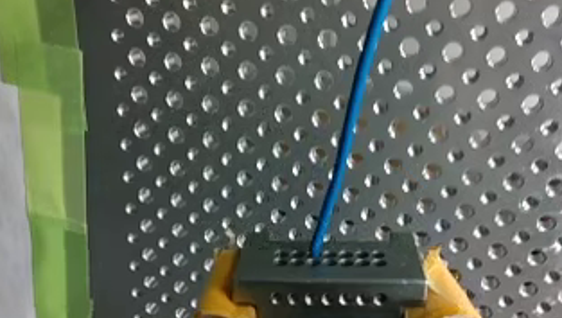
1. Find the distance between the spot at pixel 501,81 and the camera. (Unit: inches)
9.9 in.
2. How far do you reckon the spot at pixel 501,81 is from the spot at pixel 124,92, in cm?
19.5 cm.
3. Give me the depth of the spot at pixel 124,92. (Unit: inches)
12.0 in.
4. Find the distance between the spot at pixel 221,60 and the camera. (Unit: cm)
28.3 cm.
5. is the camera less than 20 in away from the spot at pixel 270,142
Yes.
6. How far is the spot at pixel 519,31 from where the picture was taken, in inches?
9.5 in.
